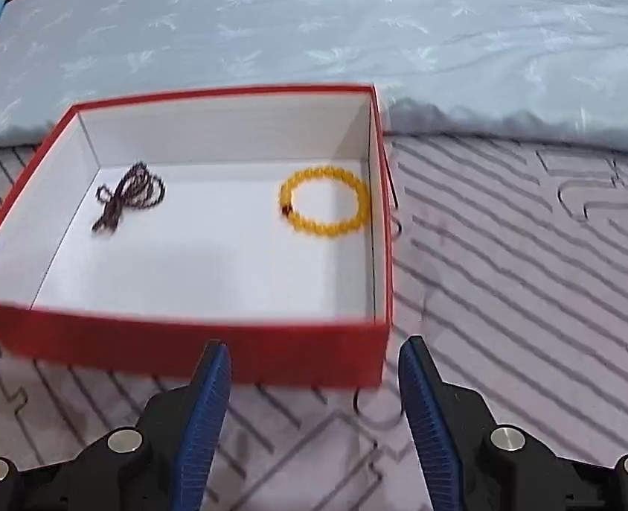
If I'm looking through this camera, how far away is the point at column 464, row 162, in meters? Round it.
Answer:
0.33 meters
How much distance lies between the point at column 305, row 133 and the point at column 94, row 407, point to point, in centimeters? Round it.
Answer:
23 centimeters
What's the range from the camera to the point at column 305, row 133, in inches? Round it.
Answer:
13 inches
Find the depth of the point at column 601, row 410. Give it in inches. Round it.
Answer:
8 inches
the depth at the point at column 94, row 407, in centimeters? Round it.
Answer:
22 centimeters
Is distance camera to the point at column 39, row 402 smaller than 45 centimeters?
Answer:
Yes
